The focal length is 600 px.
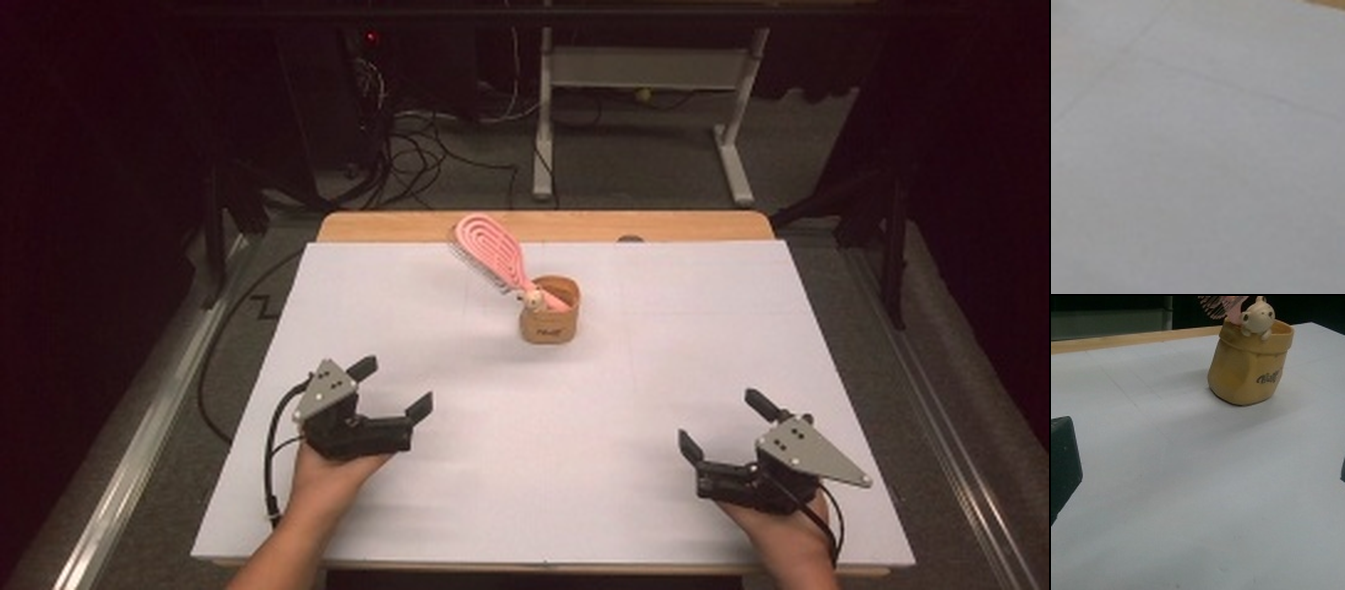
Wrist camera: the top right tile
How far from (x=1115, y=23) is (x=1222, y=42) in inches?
2.45

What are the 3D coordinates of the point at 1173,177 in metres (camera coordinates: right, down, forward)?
(-0.010, 0.012, 0.242)

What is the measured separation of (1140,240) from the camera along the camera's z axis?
210 mm

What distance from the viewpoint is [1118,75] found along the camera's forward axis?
0.299 meters

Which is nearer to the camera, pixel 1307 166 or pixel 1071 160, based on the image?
pixel 1071 160

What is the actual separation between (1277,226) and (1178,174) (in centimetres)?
4.1

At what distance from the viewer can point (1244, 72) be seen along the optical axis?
0.328 meters

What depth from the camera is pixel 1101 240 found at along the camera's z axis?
0.205 meters

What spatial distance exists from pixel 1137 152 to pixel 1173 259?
0.190 feet

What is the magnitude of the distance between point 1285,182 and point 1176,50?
0.368ft

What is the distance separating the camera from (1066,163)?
0.765ft

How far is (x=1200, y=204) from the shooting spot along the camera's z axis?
0.233 meters

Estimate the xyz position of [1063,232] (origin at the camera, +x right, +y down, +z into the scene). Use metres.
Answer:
(-0.046, 0.029, 0.203)

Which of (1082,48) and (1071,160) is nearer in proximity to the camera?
(1071,160)

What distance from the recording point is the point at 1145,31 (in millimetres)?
347

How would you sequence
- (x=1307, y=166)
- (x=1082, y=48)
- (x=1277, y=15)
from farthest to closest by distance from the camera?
(x=1277, y=15), (x=1082, y=48), (x=1307, y=166)

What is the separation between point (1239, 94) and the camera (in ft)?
1.013

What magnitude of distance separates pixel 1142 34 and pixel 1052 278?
0.189 meters

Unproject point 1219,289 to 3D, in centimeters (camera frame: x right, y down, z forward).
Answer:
(0.6, 4.5, 20.1)

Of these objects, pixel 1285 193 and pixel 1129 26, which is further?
pixel 1129 26

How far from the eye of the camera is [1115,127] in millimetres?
261

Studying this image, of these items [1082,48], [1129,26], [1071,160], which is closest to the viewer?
[1071,160]
